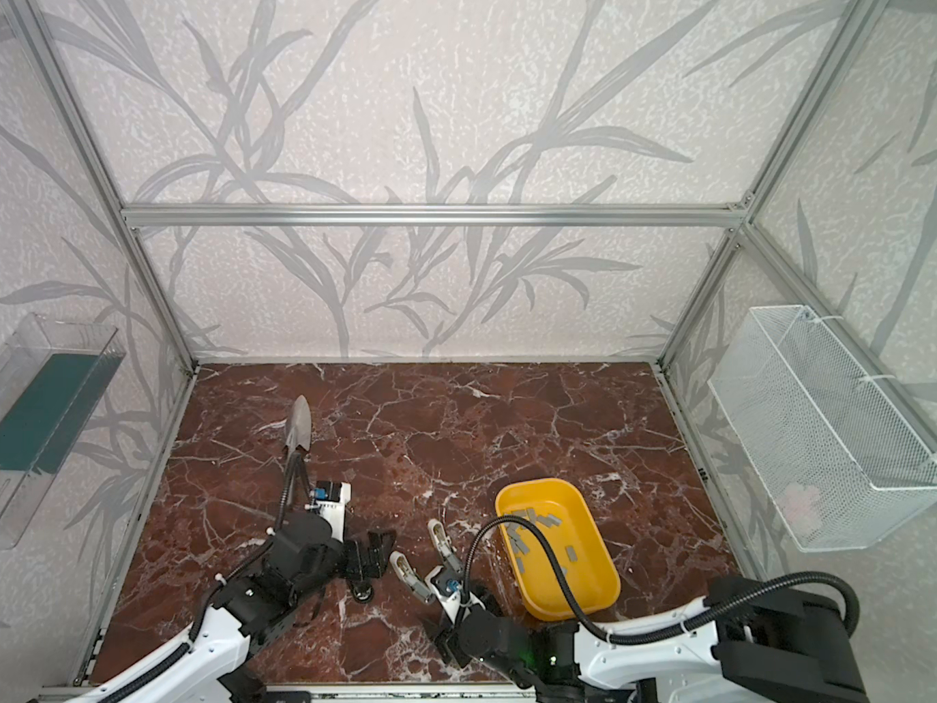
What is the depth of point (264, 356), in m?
1.269
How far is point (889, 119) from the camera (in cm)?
71.3
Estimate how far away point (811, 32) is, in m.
0.761
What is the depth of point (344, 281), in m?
1.111
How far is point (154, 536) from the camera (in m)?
0.950
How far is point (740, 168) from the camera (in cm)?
91.8
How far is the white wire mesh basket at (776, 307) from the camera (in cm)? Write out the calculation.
Actual span ~ 10.0 cm
Endpoints: (747, 309), (806, 305)
Span in pixels = sqrt((806 - 747)**2 + (309 - 305)**2) = 59 px
Focal length ~ 500 px
Distance from the camera = focal length * actual span / span in pixels = 500 * 10.0 / 59 = 84.7 cm
